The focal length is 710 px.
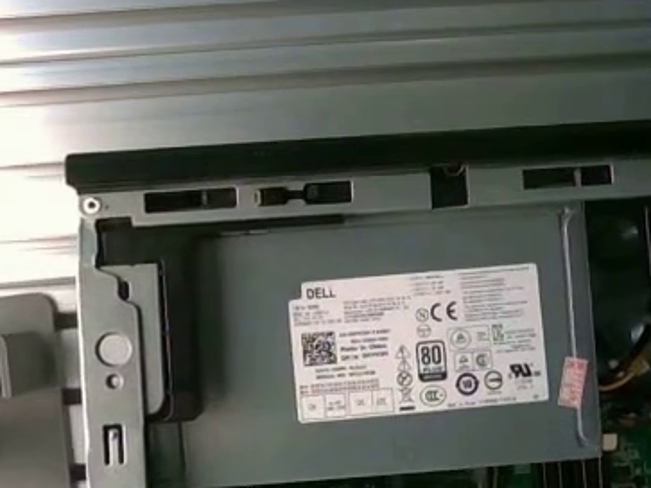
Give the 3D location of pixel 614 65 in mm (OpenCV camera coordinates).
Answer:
(156, -96, 392)

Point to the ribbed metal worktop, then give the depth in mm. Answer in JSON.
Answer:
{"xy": [268, 11], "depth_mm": 382}

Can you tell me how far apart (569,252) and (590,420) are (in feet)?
0.171

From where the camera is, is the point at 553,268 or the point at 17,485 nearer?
the point at 553,268

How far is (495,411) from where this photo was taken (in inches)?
8.53

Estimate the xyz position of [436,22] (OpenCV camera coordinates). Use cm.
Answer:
(5.9, -11.9, 38.8)

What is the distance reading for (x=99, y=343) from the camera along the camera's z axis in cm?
19.8

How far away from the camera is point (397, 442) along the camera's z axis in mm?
214

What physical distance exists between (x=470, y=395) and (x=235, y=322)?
75 mm

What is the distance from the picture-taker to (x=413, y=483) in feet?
1.125

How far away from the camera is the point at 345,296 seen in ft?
0.709

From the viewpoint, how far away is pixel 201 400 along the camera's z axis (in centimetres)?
21.1

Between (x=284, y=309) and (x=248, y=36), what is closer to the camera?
(x=284, y=309)

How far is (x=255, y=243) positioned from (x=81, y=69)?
21.4 cm

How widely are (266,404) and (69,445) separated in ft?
0.634

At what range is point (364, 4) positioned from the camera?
0.386 meters

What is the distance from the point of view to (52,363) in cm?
35.9

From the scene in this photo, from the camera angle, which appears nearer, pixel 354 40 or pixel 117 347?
pixel 117 347
